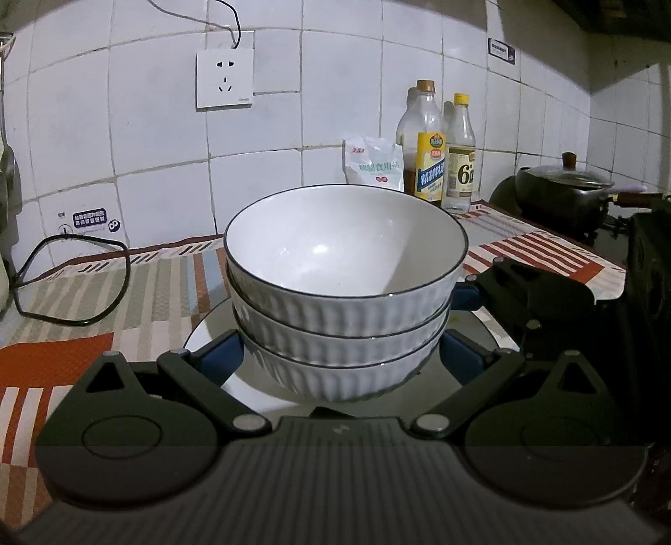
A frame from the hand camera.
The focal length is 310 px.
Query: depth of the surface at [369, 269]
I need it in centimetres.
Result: 20.2 centimetres.
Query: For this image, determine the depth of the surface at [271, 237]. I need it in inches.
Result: 7.4 inches.
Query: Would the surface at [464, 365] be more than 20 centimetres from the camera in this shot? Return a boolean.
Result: False
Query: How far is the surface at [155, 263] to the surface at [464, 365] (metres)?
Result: 0.417 metres.
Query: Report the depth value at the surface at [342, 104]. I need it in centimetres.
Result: 48.8 centimetres.
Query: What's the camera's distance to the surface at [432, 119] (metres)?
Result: 0.513 metres.
